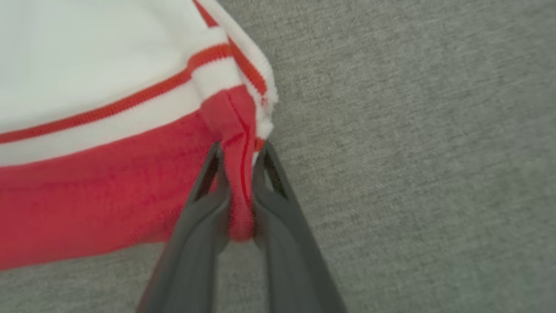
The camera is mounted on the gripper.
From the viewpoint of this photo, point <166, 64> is 9.9 cm away.
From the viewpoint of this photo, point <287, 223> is 7.5 cm away.
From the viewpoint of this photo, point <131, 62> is 9.8 cm away.
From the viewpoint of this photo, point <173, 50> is 9.9 cm away.
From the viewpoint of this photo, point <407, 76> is 11.1 cm away.
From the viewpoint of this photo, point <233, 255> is 10.5 cm away.
